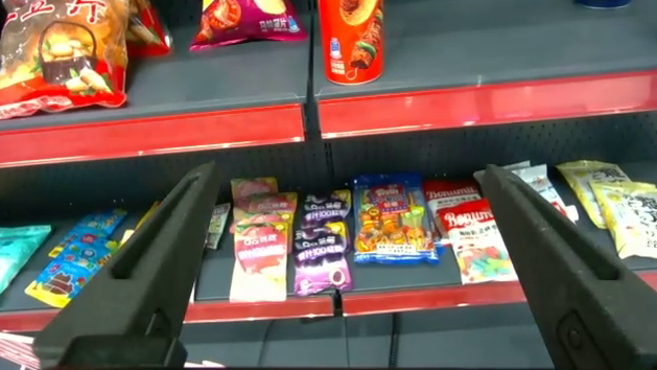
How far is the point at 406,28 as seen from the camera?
0.469 metres

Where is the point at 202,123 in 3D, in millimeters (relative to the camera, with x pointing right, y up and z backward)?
(-132, 64, -359)

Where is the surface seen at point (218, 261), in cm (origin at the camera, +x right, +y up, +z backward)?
(-22.7, -16.1, -70.6)

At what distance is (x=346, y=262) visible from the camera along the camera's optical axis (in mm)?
657

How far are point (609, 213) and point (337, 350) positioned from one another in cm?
72.1

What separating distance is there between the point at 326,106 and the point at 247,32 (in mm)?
218

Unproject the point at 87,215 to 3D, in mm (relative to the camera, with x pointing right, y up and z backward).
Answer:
(-591, -76, -829)

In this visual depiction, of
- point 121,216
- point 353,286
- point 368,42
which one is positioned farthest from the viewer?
point 121,216

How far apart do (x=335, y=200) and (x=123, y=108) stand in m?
0.483

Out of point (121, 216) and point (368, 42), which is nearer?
point (368, 42)

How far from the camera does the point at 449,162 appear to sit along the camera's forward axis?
80.4 cm

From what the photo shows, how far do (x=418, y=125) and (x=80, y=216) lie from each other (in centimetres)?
87.1

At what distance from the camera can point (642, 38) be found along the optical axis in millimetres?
371

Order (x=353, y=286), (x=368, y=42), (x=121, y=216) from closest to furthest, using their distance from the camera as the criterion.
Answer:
(x=368, y=42) < (x=353, y=286) < (x=121, y=216)

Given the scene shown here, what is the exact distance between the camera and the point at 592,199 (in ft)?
2.346

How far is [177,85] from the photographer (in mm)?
408

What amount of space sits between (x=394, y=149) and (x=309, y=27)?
13.91 inches

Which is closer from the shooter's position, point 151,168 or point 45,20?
point 45,20

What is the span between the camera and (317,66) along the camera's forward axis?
41.1 centimetres

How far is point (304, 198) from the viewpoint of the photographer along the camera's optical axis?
80.7cm

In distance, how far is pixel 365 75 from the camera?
14.19 inches

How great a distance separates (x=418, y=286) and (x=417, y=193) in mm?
213
